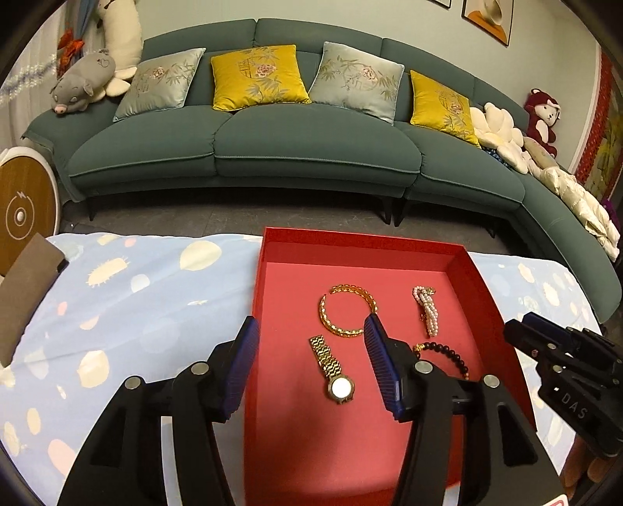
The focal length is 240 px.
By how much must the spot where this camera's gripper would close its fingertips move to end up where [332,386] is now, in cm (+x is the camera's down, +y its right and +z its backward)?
(6.2, 1.5, -3.9)

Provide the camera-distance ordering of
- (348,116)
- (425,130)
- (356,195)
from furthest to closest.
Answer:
1. (356,195)
2. (425,130)
3. (348,116)

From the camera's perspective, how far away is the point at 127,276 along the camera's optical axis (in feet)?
0.696

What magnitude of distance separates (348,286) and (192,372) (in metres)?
0.190

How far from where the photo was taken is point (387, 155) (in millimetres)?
709

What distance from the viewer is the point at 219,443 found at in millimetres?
131

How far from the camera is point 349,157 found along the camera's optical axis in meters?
0.694

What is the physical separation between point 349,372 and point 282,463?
9.5 cm

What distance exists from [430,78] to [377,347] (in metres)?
1.523

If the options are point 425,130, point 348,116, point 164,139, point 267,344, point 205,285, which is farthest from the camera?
point 425,130

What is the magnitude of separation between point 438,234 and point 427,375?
110.1 cm

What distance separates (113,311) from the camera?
18.0 centimetres

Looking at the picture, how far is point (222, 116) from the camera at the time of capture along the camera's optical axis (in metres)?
0.726

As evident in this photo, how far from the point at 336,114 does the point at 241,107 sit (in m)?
0.379

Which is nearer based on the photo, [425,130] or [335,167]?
[335,167]

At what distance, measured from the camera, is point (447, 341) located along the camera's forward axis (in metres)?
0.216

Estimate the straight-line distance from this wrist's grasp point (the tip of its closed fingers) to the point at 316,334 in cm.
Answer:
8.4

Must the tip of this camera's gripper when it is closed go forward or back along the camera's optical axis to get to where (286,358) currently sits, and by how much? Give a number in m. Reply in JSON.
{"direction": "forward", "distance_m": 0.058}

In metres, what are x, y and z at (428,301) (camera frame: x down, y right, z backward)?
(0.043, 0.123, -0.234)

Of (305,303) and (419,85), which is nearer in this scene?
(305,303)

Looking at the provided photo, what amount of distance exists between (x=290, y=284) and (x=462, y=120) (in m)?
1.267

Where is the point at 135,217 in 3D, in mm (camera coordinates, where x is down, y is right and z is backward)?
(-193, -784, -845)

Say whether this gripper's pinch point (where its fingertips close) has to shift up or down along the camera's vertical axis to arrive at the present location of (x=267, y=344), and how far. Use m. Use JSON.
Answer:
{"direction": "down", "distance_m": 0.036}

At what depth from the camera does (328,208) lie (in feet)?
3.351

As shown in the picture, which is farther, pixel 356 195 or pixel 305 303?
pixel 356 195

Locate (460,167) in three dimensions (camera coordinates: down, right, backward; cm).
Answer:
(-36.0, 56.3, -74.7)

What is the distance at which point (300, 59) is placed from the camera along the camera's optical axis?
0.877 metres
